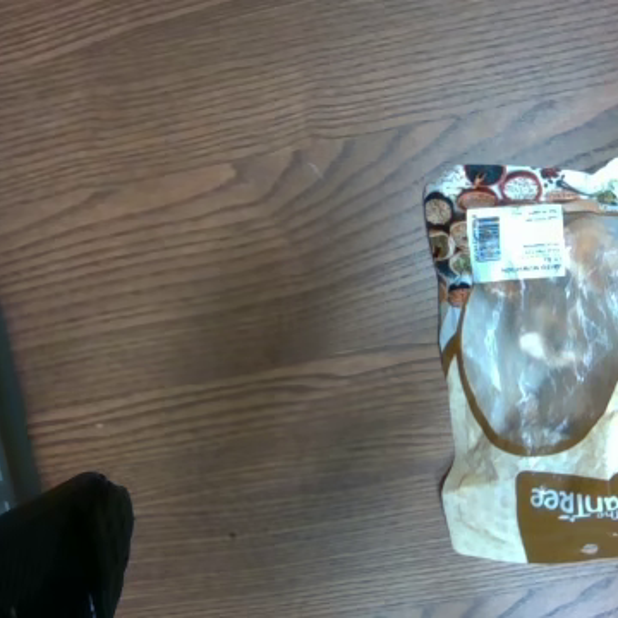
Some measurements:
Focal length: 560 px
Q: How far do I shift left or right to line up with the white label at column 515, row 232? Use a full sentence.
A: The arm's lateral step to align the jaws with the white label at column 515, row 232 is 67 millimeters right.
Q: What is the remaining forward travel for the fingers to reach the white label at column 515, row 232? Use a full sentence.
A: Counting only the direction the gripper points, the white label at column 515, row 232 is ahead of the jaw tips by 204 millimeters.
